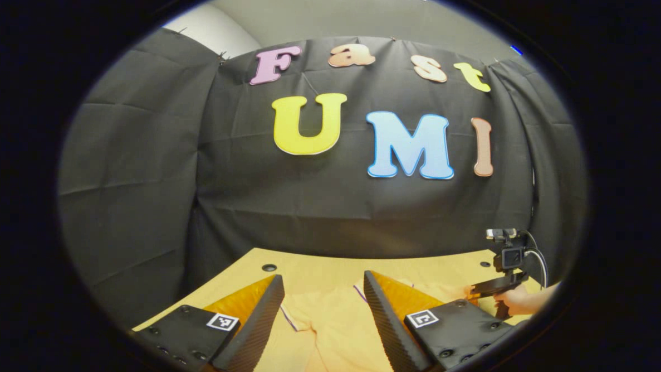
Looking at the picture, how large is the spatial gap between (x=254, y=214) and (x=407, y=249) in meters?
0.525

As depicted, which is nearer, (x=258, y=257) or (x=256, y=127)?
(x=258, y=257)

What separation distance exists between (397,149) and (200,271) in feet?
3.195

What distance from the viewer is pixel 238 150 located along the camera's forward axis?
546 millimetres

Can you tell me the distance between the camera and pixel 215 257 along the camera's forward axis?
56.4cm

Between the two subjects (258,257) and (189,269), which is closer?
(258,257)

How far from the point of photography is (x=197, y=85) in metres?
0.480

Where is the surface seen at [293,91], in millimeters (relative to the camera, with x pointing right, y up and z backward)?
(-123, 377, -531)

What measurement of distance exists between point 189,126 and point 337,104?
0.581 m

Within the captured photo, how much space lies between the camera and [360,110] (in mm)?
516

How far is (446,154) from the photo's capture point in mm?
480

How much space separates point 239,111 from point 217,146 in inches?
6.55

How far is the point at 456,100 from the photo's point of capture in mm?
460

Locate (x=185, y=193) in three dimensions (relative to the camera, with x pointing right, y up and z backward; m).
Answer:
(-0.574, -0.022, -0.536)

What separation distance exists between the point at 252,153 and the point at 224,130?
165 mm

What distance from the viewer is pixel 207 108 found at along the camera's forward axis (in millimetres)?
528

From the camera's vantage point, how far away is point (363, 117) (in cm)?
51.7

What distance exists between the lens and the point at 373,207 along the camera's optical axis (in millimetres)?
516

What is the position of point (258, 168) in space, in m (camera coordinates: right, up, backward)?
(-0.237, 0.067, -0.549)

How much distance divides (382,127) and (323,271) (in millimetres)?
482
